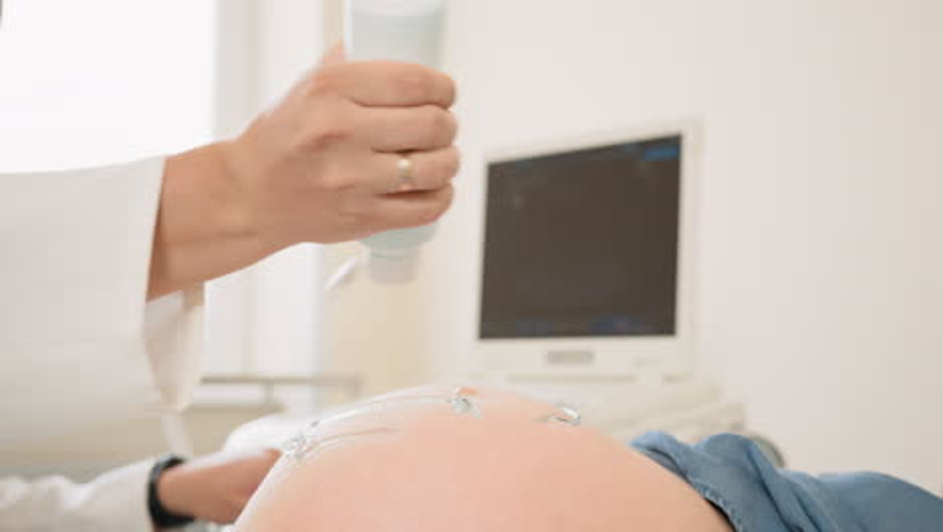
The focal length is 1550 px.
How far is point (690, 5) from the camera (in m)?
2.253
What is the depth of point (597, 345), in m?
1.945
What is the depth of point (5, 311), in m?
1.232
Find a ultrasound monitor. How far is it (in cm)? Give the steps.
Location: (589, 252)
Opposite edges: (553, 365), (625, 136)
Size in the image = sqrt((625 - 553)**2 + (365 - 136)**2) = 240 px
Real size ~ 31.0 cm
Depth = focal length * real size / size in the image = 1550 * 31.0 / 240 = 200.2 cm
